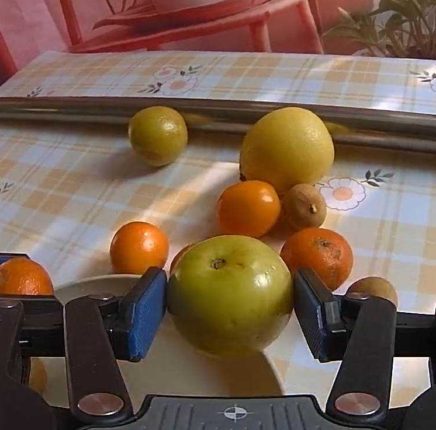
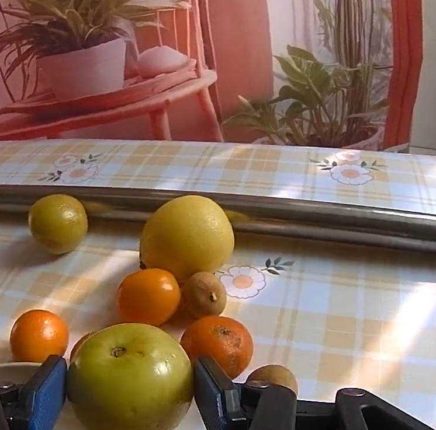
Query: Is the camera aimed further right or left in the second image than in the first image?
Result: right
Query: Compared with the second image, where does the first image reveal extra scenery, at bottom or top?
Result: bottom
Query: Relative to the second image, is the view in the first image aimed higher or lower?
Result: lower
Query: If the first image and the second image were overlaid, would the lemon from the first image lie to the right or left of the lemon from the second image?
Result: right
